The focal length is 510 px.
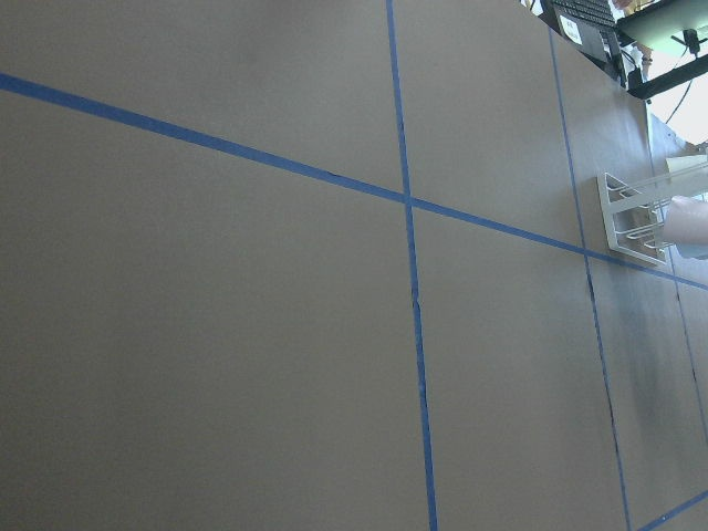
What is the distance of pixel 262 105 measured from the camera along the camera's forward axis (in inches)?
16.56

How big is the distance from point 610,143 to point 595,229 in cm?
23.2

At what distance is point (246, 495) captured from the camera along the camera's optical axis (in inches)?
13.43

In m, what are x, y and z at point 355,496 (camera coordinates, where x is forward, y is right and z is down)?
(0.400, 0.001, 0.177)

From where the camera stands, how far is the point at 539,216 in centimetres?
70.4

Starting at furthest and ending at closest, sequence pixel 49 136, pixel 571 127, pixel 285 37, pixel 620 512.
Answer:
1. pixel 571 127
2. pixel 620 512
3. pixel 285 37
4. pixel 49 136

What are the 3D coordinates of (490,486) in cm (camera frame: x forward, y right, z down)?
(51.2, 13.5, 21.7)

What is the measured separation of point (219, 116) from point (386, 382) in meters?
0.257

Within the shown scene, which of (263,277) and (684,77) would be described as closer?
(263,277)

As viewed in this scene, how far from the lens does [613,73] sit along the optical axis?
1241 mm

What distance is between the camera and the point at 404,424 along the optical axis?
0.451 meters

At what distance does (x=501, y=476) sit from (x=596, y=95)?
0.754 metres

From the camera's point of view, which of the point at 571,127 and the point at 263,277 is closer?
the point at 263,277

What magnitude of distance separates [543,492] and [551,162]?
458 millimetres

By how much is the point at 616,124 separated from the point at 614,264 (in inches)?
12.86

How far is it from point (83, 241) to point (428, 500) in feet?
1.138

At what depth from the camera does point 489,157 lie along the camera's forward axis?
0.647 meters

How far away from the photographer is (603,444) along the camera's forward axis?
0.688m

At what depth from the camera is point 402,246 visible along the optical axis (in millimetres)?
499

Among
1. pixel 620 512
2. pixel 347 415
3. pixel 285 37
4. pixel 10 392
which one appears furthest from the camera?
pixel 620 512

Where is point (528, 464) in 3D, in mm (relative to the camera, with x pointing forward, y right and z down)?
(562, 190, 214)

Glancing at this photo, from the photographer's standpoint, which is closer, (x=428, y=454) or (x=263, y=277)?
(x=263, y=277)

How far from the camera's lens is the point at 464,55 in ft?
2.161
